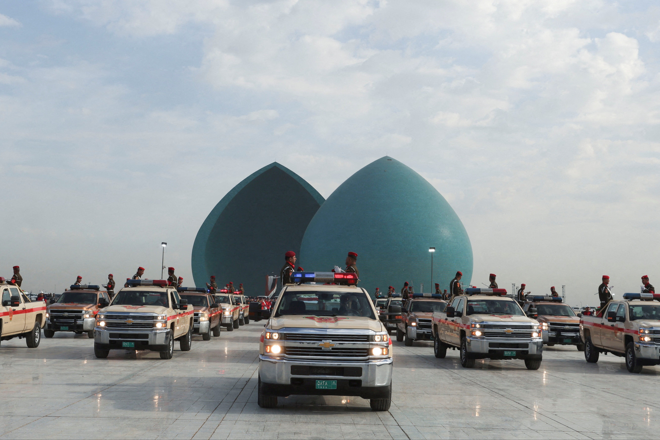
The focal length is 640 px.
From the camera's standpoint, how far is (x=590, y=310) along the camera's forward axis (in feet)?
67.7

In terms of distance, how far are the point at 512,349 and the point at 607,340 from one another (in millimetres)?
3620

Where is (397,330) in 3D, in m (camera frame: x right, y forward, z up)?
(2.74, 25.95, -4.48)

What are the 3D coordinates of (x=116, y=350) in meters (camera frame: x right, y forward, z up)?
(-6.33, 19.05, -3.87)

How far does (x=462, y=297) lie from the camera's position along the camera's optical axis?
1772 cm

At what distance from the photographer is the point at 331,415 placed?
9.05m

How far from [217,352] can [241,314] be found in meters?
16.3

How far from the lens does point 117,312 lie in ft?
51.9

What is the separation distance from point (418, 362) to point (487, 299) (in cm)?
250

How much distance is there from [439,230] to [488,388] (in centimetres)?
6673

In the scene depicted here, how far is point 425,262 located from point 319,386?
222 ft

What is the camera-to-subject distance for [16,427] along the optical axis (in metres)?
7.64

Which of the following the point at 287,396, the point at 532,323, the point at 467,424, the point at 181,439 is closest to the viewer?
the point at 181,439

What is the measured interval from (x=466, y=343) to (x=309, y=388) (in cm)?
815

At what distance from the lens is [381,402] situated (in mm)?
9391

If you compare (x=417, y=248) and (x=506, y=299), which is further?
(x=417, y=248)

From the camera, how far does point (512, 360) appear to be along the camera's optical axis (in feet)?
62.3

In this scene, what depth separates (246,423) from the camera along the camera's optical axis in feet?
27.1

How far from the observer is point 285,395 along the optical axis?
9016mm

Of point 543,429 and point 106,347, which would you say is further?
point 106,347

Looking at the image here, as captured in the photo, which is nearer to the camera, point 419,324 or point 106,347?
point 106,347

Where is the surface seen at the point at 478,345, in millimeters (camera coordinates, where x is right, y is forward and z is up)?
(3618, 15680, -3074)

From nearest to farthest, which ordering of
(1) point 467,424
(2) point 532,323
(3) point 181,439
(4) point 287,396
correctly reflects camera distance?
1. (3) point 181,439
2. (1) point 467,424
3. (4) point 287,396
4. (2) point 532,323
